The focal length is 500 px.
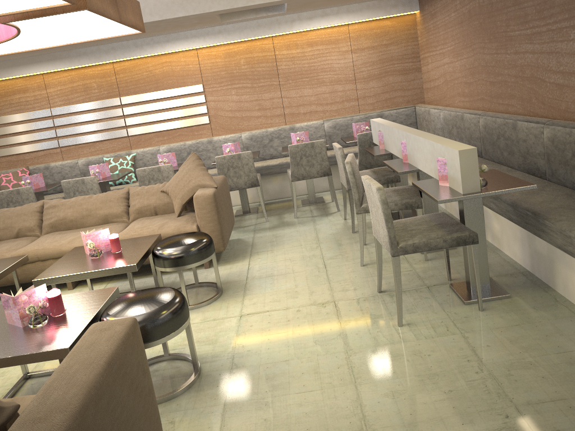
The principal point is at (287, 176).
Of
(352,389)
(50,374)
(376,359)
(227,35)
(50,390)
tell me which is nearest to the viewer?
(50,390)

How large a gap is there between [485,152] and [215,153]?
131 inches

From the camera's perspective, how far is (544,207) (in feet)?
9.04

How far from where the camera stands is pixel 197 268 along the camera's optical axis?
13.3 feet

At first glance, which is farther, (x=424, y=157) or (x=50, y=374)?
(x=424, y=157)

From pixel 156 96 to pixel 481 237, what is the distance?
4697 millimetres

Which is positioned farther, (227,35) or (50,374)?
(227,35)

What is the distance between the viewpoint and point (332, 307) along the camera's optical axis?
9.82 ft

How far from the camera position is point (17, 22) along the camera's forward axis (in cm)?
270

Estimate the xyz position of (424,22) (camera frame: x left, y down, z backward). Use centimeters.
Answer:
(-163, -184, -594)

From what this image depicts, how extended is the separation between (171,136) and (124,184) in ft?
2.83

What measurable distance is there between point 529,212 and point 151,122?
487 cm

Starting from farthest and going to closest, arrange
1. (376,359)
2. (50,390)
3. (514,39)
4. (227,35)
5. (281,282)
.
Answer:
(227,35), (514,39), (281,282), (376,359), (50,390)

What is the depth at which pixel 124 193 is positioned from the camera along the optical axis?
4.47 m

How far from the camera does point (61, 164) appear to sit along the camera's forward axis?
20.7 feet

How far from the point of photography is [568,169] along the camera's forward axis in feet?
9.87

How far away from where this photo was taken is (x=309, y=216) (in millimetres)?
5112

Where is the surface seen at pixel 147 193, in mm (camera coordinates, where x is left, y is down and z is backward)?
(1236, 150, -4397)

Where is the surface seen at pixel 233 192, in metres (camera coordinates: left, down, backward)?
(0.67, 0.19, -6.12)

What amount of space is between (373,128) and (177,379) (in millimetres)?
3124

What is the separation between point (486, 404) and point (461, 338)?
509mm

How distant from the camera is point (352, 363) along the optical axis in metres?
2.38
